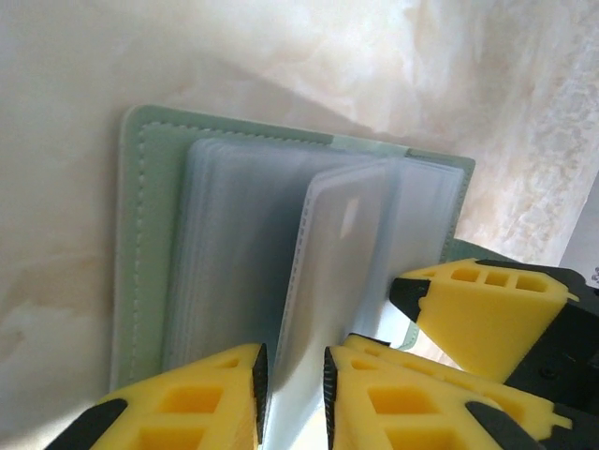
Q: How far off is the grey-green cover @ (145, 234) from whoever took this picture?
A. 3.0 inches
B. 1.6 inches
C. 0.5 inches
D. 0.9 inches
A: A.
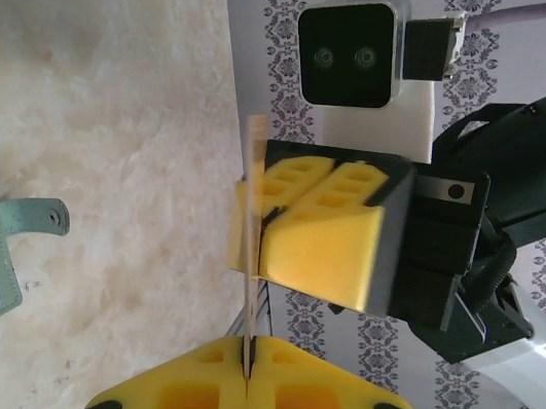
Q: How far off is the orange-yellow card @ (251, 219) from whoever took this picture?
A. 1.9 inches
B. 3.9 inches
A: B.
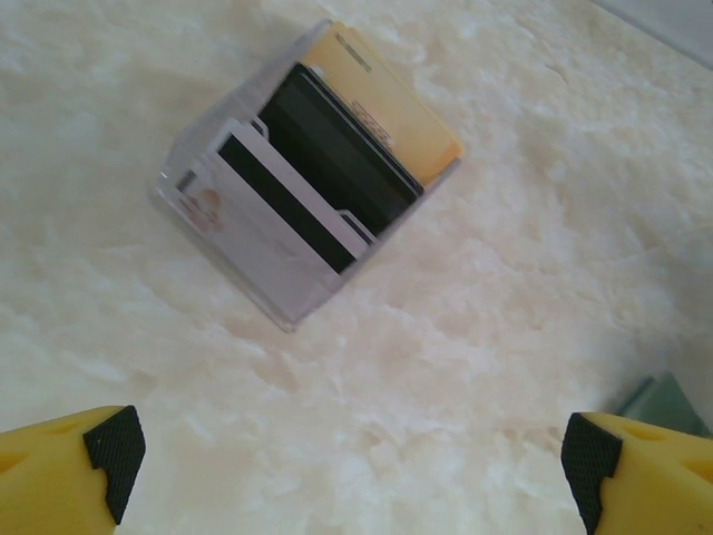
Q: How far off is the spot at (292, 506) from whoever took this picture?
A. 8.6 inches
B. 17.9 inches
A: A.
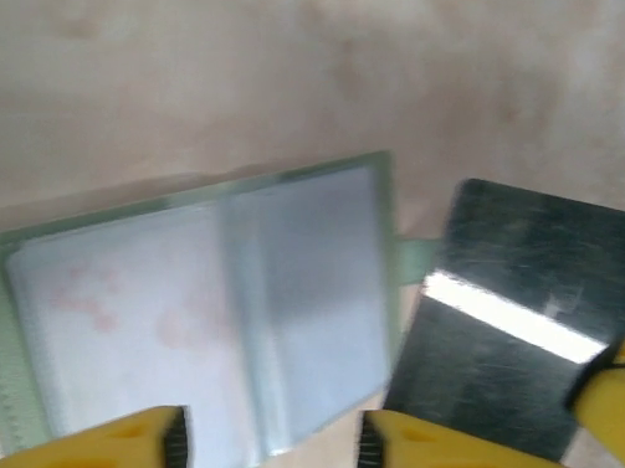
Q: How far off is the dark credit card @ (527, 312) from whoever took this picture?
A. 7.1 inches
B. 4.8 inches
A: B.
